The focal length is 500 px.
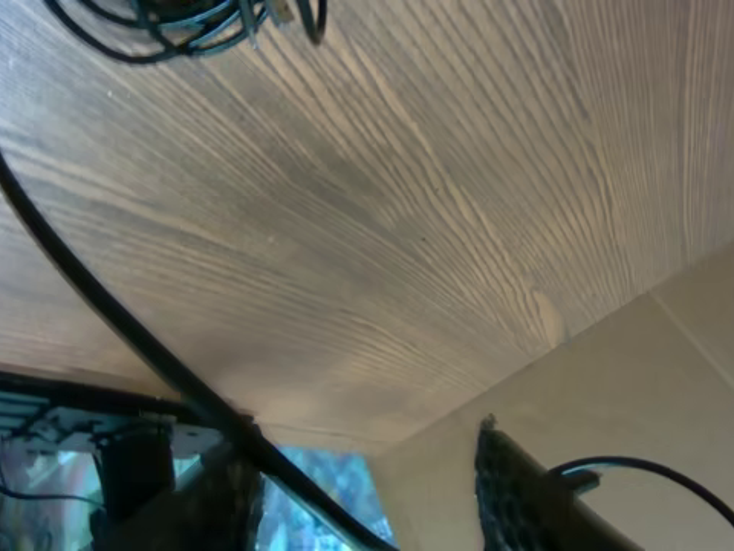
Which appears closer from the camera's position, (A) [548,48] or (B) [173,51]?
(B) [173,51]

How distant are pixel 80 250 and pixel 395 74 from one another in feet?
0.78

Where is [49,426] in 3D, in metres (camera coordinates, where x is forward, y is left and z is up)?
(0.428, 0.272, -0.129)

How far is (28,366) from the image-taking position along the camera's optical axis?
1.321 feet

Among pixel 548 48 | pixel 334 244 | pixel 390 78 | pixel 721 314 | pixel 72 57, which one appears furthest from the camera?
pixel 721 314

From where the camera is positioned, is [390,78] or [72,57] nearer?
[72,57]

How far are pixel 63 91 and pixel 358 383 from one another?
0.49 meters

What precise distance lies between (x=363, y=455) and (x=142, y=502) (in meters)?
0.53

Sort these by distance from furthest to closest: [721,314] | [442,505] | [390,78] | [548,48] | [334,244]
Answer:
[442,505]
[721,314]
[334,244]
[548,48]
[390,78]

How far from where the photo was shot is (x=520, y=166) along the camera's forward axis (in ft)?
1.42

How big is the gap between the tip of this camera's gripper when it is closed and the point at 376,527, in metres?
0.93

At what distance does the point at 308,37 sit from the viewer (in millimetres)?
279

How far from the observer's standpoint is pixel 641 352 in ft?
2.55

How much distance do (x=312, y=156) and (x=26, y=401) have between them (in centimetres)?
30.8

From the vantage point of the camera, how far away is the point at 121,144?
11.34 inches

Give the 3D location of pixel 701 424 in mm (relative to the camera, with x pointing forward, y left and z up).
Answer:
(706, -487, -217)

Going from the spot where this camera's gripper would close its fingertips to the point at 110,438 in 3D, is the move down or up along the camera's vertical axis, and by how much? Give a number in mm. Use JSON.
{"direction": "down", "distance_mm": 113}

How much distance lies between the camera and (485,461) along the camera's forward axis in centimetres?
9.0

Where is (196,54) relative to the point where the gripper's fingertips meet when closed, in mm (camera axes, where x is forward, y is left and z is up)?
(166, 90, 150)

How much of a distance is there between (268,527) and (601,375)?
0.73 metres

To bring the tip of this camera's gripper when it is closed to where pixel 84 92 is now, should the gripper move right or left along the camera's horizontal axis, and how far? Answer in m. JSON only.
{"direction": "left", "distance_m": 0.147}

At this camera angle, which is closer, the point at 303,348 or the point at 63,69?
the point at 63,69

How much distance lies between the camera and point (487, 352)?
2.443 ft

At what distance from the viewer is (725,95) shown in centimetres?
46.5

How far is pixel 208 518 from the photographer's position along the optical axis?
66 mm

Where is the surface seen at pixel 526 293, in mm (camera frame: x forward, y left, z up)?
(636, -206, -23)

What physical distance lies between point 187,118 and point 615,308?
0.74 m
